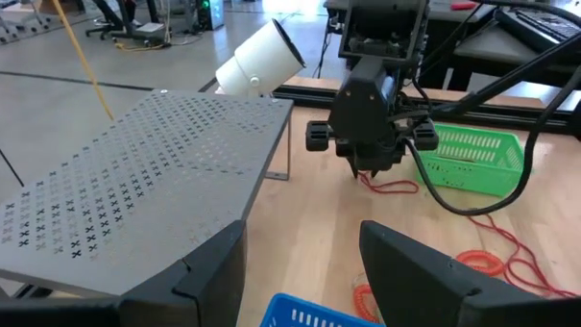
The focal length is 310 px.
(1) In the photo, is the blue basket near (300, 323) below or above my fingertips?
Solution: Below.
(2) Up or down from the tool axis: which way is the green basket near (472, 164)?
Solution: Down.
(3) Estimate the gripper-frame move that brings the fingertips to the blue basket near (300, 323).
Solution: Right by 1.2 centimeters, down by 17.4 centimeters, forward by 13.0 centimeters.
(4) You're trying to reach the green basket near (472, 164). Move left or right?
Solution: Right.
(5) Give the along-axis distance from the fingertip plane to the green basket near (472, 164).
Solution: Approx. 32.8 centimeters.
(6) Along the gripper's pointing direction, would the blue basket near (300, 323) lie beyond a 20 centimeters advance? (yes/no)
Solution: No.
